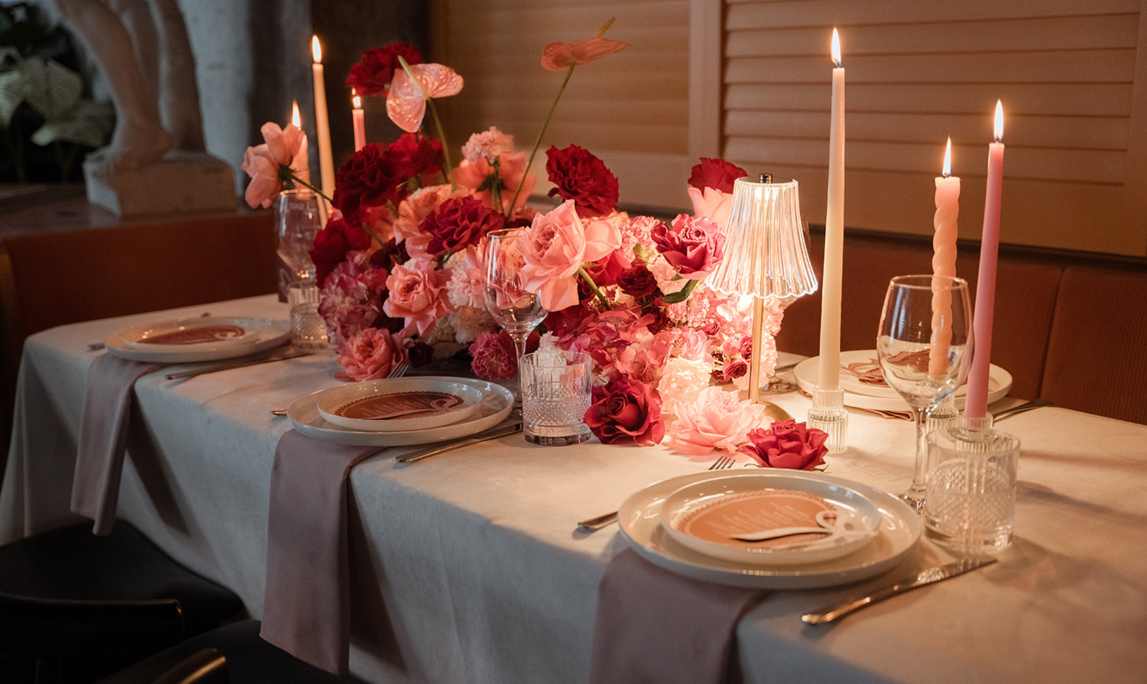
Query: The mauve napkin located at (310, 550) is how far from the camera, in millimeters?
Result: 1576 millimeters
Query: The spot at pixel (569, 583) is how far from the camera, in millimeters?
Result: 1331 millimeters
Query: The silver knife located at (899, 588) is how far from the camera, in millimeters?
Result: 1233 millimeters
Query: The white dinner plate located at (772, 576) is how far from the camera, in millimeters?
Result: 1222 millimeters
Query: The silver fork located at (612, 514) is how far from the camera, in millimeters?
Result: 1398 millimeters
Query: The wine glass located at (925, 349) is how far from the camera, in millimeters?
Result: 1373 millimeters
